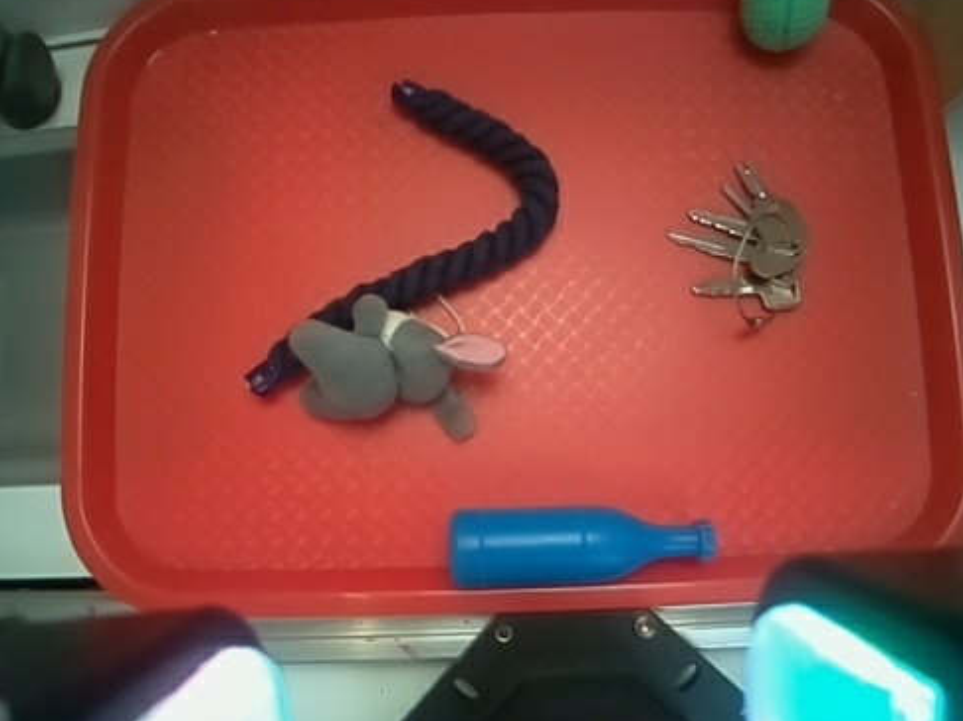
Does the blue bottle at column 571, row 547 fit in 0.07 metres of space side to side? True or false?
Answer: True.
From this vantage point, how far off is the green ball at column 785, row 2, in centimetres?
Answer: 29
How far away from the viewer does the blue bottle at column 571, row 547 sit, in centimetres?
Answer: 27
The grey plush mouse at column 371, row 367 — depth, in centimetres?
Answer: 28
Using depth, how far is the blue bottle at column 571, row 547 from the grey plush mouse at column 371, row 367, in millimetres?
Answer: 113
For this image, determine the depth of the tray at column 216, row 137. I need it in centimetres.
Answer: 31
